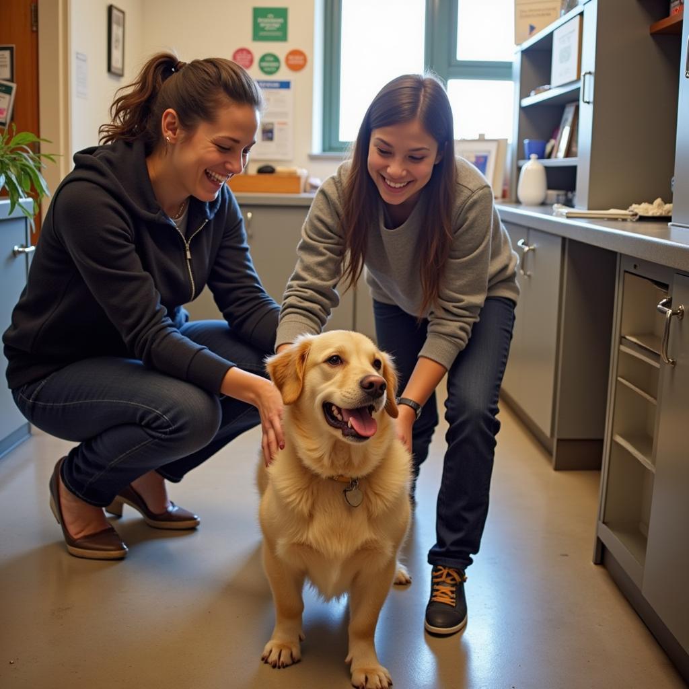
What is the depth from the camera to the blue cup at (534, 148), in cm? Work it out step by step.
Edge pixels: (523, 149), (545, 149)
Actual span across the line of sight ≈ 10.5 cm
Span in the image = 545 - 523 = 22 px
Focal length ≈ 830 px
Distance = focal length × actual span / span in the image = 830 × 10.5 / 22 = 396.1 cm
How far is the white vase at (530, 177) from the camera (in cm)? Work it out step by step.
Edge pixels: (532, 154), (532, 206)
Actual span across the line of sight ≈ 23.2 cm
Span in the image = 206 - 154 = 52 px
Distance = focal length × actual span / span in the image = 830 × 23.2 / 52 = 370.3 cm
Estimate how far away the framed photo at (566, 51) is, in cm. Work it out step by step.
Edge pixels: (567, 20), (564, 84)
Actual span across the line of sight ≈ 24.3 cm
Span in the image = √((567 - 564)² + (84 - 20)²) = 64 px
Distance = focal length × actual span / span in the image = 830 × 24.3 / 64 = 315.1 cm
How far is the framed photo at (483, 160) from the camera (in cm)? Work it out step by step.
Edge pixels: (497, 138), (497, 199)
Actual span across the line of sight ≈ 32.7 cm
Span in the image = 199 - 138 = 61 px
Distance = focal length × actual span / span in the image = 830 × 32.7 / 61 = 444.9 cm
